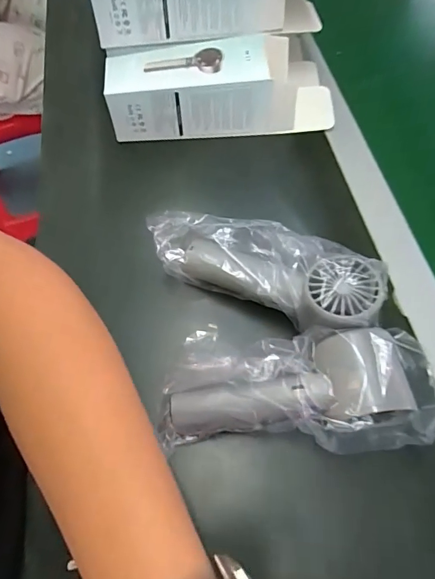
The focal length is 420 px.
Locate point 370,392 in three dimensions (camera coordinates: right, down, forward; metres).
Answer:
(0.094, 0.063, 0.256)

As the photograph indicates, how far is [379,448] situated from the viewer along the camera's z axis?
28.1cm

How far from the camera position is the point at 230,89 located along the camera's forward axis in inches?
16.21

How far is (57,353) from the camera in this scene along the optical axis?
0.720 ft

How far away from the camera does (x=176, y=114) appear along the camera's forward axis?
1.391ft

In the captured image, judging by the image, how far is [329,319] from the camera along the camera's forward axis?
28.5 centimetres

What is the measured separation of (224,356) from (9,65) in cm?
84.2

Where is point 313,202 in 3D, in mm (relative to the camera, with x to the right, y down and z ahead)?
(123, -111, 536)

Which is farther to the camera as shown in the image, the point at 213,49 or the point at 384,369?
the point at 213,49

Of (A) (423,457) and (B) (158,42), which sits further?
(B) (158,42)

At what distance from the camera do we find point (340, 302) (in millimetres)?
284

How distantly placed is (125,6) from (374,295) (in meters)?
0.353

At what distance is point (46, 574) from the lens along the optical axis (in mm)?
260

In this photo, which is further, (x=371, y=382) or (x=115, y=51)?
(x=115, y=51)

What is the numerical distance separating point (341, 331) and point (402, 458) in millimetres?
101

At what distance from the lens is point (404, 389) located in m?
0.258

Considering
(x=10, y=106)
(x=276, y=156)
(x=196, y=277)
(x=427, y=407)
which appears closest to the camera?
(x=427, y=407)

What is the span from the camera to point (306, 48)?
1.799ft

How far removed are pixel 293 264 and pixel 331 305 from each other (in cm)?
4.0

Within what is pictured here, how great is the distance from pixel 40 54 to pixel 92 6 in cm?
56.6

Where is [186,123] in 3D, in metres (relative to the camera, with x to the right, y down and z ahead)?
(-0.033, -0.172, 0.433)

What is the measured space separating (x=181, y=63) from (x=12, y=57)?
597 millimetres

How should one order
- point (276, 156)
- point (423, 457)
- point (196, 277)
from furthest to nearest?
point (276, 156), point (196, 277), point (423, 457)
